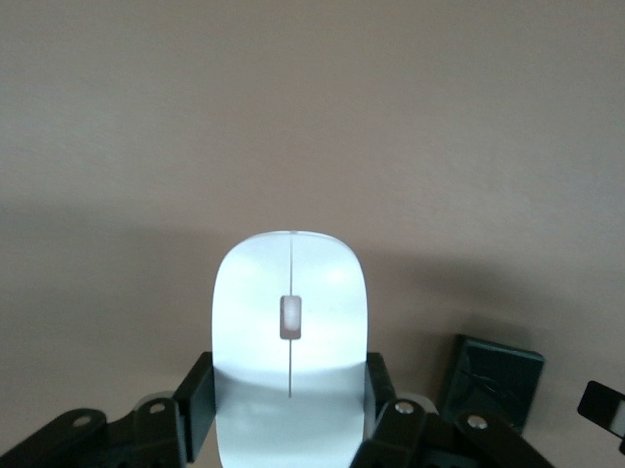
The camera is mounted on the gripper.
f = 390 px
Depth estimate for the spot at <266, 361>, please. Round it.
5 in
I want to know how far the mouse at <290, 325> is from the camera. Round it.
5 in
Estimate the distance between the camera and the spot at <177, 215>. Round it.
11 in
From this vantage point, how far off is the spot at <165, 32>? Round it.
11 in
